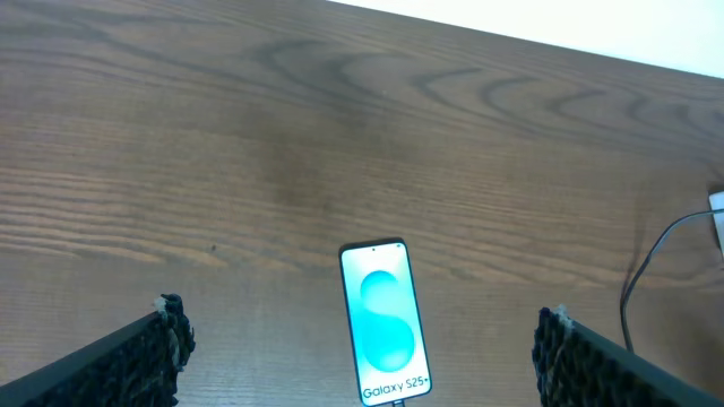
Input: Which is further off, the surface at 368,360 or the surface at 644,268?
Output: the surface at 644,268
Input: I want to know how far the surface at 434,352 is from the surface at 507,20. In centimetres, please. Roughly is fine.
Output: 44 centimeters
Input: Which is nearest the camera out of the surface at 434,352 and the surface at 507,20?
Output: the surface at 434,352
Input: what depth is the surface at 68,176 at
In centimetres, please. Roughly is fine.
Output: 36 centimeters
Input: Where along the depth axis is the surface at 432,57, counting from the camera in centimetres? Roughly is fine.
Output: 49 centimeters
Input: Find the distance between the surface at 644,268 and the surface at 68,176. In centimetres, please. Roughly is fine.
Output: 68 centimeters
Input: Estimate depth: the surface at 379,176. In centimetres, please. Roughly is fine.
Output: 43 centimeters
